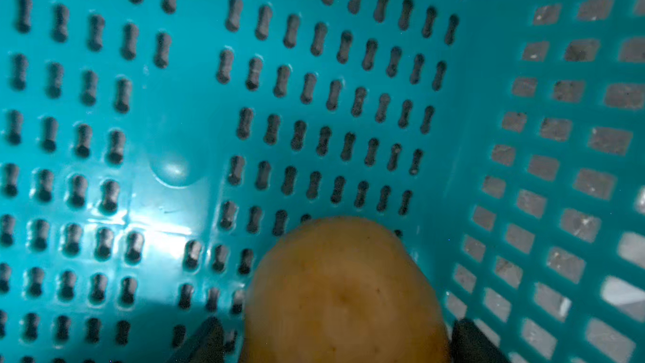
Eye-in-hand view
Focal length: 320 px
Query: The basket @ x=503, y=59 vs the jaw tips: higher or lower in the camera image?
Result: higher
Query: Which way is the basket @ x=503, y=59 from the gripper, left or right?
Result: right
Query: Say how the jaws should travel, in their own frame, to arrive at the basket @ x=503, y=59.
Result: right 5.4 cm, up 6.5 cm, forward 4.9 cm
